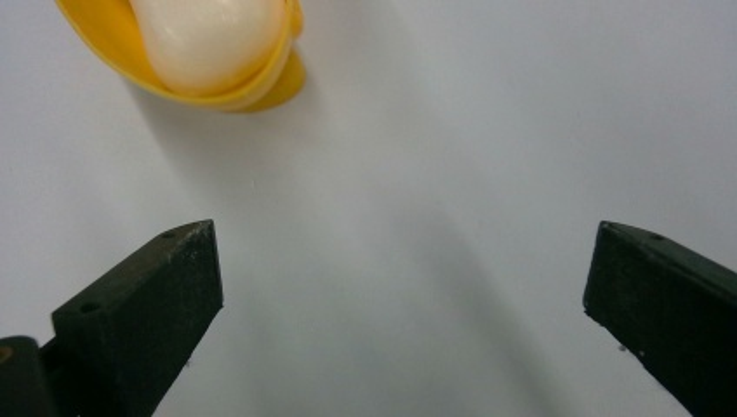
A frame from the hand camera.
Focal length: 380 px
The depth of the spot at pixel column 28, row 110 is 0.175 m.
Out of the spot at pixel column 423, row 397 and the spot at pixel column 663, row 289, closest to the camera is the spot at pixel column 663, row 289.
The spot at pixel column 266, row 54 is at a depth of 0.124 m.
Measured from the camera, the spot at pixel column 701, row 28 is 0.175 m away.
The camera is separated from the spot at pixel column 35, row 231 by 0.165 m.
